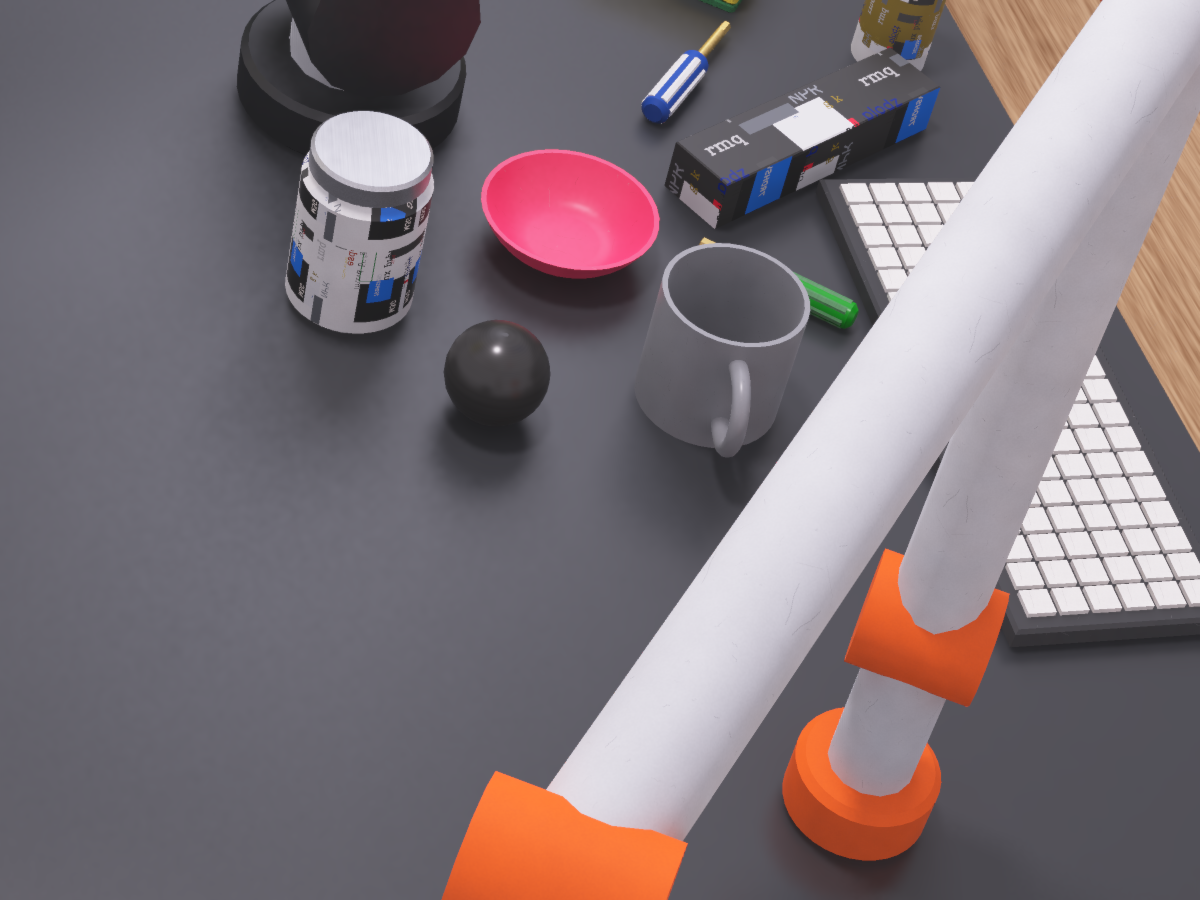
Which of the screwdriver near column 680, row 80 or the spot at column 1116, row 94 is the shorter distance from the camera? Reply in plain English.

The spot at column 1116, row 94 is the nearer one.

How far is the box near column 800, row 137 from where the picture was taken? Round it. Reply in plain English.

About 1.7 m.

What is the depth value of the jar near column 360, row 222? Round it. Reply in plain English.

Roughly 1.4 m.

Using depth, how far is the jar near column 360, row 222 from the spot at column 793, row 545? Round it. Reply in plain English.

~0.6 m

